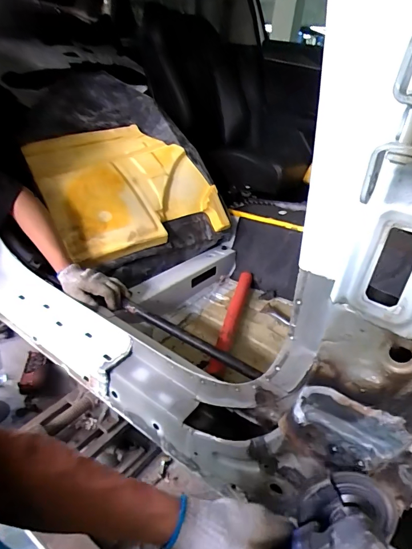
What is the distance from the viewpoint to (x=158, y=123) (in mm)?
1354

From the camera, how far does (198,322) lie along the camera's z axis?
1063 millimetres

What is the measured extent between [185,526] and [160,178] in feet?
3.373

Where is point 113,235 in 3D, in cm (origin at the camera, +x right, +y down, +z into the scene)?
(-26.0, -10.8, 103.0)

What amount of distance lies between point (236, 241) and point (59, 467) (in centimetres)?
102.0

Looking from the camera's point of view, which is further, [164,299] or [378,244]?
[164,299]

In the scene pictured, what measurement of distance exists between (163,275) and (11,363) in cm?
73.7

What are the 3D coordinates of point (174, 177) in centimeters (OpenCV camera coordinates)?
(-10.3, -32.0, 121.5)

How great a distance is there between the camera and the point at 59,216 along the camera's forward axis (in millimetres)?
1083

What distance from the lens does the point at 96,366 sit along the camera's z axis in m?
0.750

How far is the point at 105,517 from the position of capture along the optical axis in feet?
1.216

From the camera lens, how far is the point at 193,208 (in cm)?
119.1

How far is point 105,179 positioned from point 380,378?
1004 millimetres

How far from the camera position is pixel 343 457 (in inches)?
16.47

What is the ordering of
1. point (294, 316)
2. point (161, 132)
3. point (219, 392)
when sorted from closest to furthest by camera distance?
point (294, 316) → point (219, 392) → point (161, 132)

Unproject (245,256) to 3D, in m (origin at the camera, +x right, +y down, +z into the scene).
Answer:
(0.140, -0.064, 1.311)

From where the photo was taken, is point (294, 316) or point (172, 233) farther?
point (172, 233)

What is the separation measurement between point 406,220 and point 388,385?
0.167 meters

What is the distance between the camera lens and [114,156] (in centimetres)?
126.9

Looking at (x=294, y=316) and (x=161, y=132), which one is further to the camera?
(x=161, y=132)

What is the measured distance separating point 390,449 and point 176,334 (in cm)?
54.5

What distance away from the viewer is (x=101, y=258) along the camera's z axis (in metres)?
1.021

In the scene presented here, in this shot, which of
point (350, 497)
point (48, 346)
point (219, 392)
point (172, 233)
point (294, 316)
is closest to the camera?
point (350, 497)
